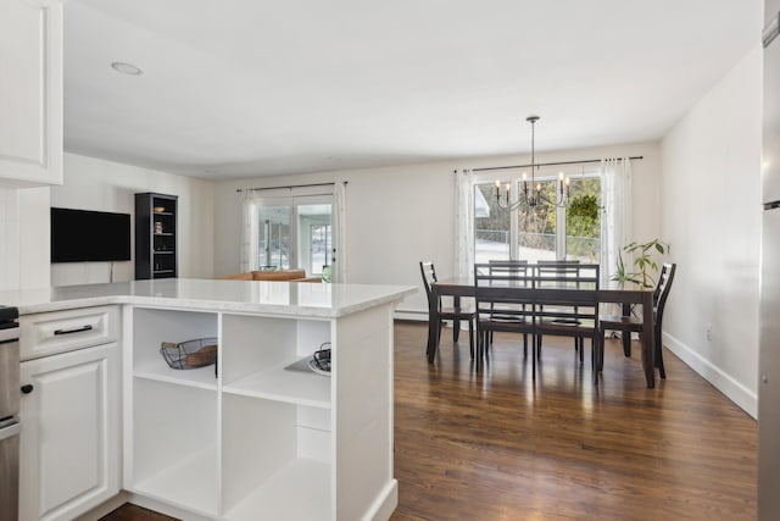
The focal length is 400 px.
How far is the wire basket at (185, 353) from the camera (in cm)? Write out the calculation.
Opposite edges: (160, 352), (217, 346)
Real size ≈ 24.9 cm
Size in the image = √((217 − 160)² + (352 − 346)²) = 57 px
Depth = focal length × real size ÷ size in the image = 400 × 24.9 ÷ 57 = 174.7 cm
